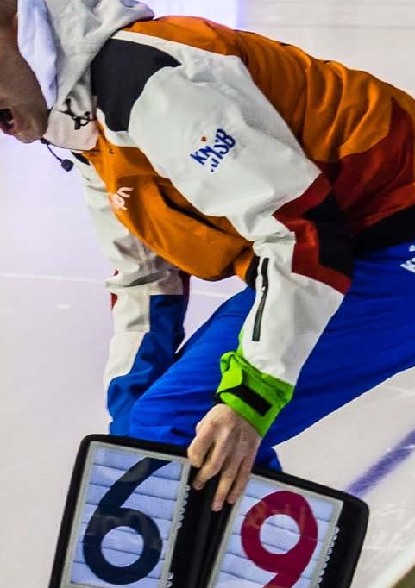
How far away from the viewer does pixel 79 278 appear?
398 centimetres

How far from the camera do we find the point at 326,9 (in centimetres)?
764

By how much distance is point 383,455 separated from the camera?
2.83 m

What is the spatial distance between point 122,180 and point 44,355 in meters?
1.47

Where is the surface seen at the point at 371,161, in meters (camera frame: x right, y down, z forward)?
(0.23, -0.19, 2.09)

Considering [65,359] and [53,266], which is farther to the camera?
[53,266]

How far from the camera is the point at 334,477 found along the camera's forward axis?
9.00 ft

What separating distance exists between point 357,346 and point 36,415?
1.15 meters

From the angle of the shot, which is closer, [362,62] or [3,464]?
[3,464]

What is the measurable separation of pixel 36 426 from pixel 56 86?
122cm

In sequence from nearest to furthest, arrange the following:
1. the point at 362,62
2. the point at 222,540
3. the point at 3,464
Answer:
the point at 222,540 < the point at 3,464 < the point at 362,62

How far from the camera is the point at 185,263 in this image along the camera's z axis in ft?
6.78

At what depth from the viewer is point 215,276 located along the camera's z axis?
209 cm

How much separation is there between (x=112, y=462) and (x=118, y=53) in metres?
0.53

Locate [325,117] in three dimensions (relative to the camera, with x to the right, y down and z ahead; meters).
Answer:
(0.16, -0.25, 2.07)

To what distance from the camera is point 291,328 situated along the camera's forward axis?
1.84m

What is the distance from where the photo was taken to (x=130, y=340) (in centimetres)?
239

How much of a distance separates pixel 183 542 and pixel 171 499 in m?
0.07

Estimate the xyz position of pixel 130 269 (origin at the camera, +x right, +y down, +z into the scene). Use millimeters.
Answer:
(-122, -39, 2366)

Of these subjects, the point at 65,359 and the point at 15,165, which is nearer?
the point at 65,359

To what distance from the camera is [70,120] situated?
6.53 ft

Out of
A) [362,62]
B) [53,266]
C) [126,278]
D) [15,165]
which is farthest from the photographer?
[362,62]

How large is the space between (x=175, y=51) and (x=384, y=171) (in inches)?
15.2
